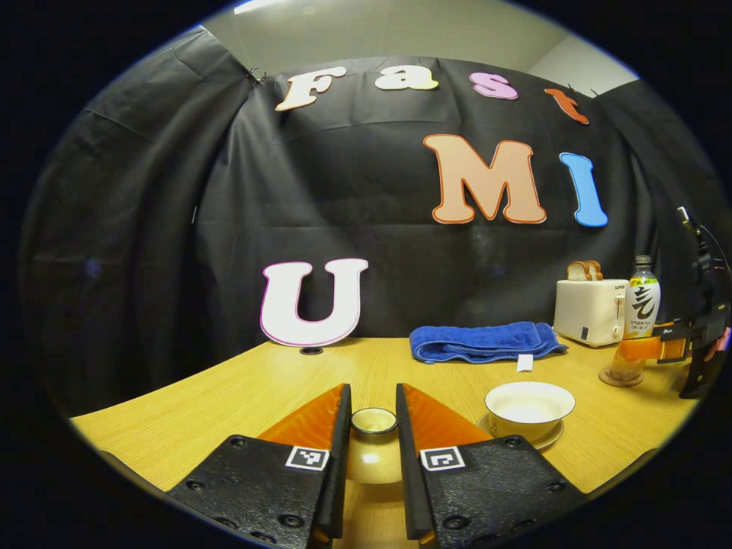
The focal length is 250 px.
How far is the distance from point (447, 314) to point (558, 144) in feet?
2.955

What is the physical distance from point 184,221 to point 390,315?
806mm

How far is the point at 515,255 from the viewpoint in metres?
0.683

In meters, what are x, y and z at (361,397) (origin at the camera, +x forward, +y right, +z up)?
(0.329, -0.010, -0.213)

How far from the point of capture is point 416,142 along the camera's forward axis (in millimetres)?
705

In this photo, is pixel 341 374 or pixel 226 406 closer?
pixel 226 406

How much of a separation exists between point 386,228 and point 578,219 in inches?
28.26

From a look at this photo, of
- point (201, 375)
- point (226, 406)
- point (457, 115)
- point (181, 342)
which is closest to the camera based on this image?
point (226, 406)

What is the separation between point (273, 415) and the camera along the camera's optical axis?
0.836ft

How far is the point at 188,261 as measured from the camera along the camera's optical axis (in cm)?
67.2

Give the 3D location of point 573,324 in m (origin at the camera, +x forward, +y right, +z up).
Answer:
(0.486, 0.578, -0.158)

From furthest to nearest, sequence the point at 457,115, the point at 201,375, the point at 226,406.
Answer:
the point at 457,115, the point at 201,375, the point at 226,406

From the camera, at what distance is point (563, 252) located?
64.4 centimetres

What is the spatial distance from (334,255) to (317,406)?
0.728 meters

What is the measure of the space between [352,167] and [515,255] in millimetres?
640

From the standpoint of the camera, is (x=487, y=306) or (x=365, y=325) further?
(x=365, y=325)

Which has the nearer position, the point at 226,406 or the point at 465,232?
the point at 226,406

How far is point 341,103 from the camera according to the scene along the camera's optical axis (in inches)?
29.99

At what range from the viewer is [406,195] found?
736 mm

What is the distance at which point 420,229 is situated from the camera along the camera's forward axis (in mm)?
742

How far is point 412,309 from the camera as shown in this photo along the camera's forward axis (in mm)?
780

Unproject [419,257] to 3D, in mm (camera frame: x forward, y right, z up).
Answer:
(756, 170, 62)

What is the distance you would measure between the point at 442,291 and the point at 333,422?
71.0 cm
